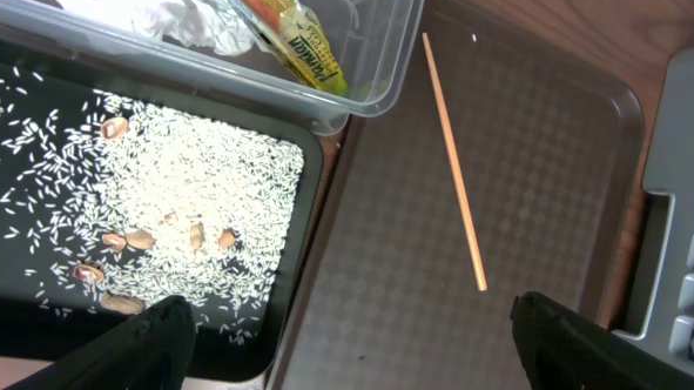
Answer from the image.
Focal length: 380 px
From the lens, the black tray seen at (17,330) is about twenty-six centimetres away.
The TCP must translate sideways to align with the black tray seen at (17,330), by twenty-three centimetres left.
